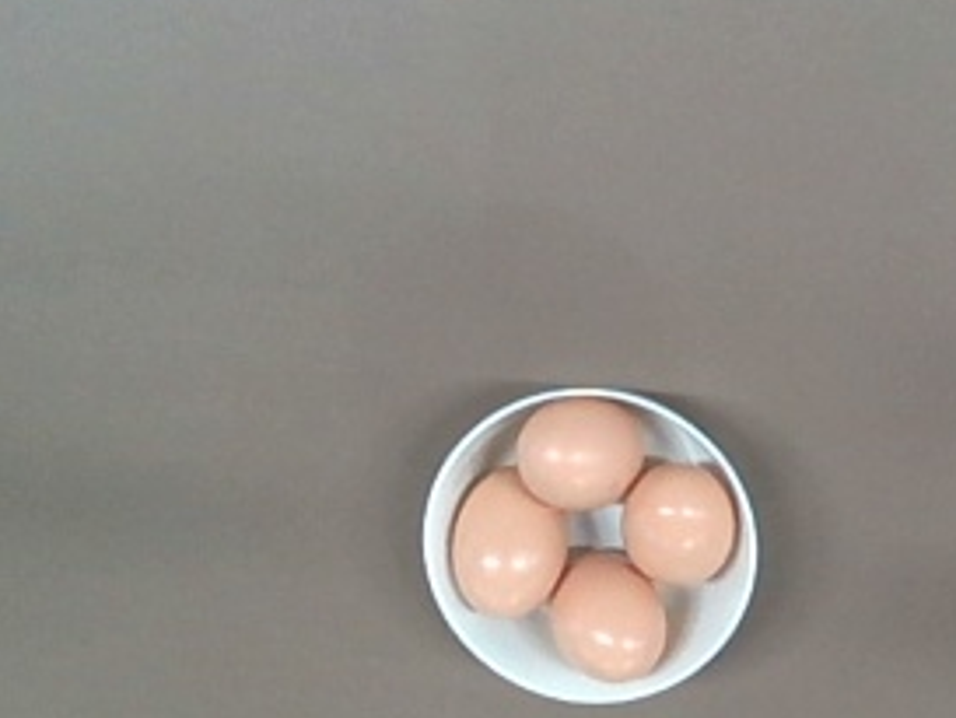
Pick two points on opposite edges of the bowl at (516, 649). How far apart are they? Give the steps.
Real span: about 12.0 cm
Opposite edges: (425, 546), (758, 546)
Apparent span = 758 - 425 = 333 px
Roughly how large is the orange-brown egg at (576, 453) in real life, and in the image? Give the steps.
Real span: about 4.4 cm
Opposite edges: (516, 453), (642, 453)
Apparent span = 642 - 516 = 126 px
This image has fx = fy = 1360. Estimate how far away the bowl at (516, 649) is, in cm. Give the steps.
Depth = focal length * real span / apparent span = 1360 * 12.0 / 333 = 49.0 cm
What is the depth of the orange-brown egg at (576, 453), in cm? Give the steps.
Depth = focal length * real span / apparent span = 1360 * 4.4 / 126 = 47.5 cm
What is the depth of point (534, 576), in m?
0.483
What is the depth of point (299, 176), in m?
0.500
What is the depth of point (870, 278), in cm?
49.9
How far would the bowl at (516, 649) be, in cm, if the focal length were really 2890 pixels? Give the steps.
Depth = focal length * real span / apparent span = 2890 * 12.0 / 333 = 104.1 cm
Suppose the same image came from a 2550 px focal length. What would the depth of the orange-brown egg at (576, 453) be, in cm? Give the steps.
Depth = focal length * real span / apparent span = 2550 * 4.4 / 126 = 89.0 cm
